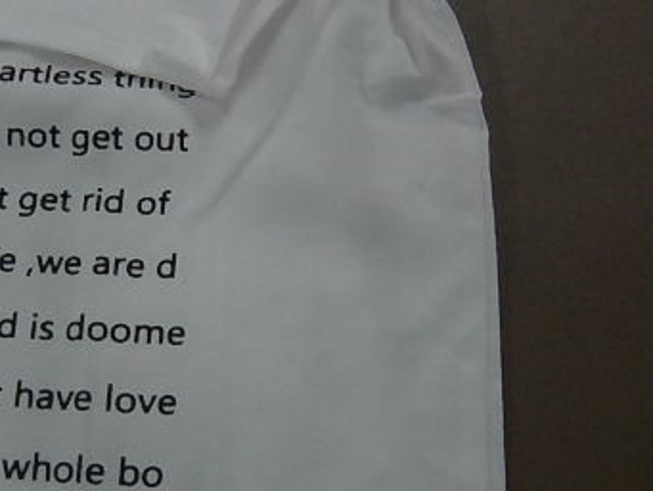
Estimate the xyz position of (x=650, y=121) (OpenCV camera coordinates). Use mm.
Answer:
(110, -42, 320)

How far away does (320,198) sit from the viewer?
30.2 cm

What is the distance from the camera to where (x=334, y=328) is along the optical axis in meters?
0.29

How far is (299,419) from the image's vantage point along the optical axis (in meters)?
0.28

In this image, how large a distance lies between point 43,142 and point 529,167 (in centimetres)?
16.7

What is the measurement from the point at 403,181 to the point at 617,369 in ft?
0.30

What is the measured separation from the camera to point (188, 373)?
0.28 metres

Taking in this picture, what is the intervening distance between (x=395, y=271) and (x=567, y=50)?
4.09 inches

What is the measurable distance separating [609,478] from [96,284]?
17.2cm

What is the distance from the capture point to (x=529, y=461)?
0.923 ft

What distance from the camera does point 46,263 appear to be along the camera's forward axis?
287 mm

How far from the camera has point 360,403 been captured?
281 millimetres

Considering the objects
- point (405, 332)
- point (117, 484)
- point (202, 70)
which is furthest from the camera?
point (202, 70)

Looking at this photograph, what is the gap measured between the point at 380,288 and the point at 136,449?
9.4 cm

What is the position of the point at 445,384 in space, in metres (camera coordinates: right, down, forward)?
(0.037, 0.044, 0.285)

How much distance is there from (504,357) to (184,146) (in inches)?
5.01

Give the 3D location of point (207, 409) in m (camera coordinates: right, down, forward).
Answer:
(-0.038, 0.052, 0.277)

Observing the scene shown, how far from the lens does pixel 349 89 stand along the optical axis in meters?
0.32

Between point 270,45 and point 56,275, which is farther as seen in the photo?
point 270,45

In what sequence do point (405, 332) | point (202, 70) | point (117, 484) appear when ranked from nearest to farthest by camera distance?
point (117, 484)
point (405, 332)
point (202, 70)

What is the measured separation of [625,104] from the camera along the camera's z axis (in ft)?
1.06

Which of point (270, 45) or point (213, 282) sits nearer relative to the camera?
point (213, 282)
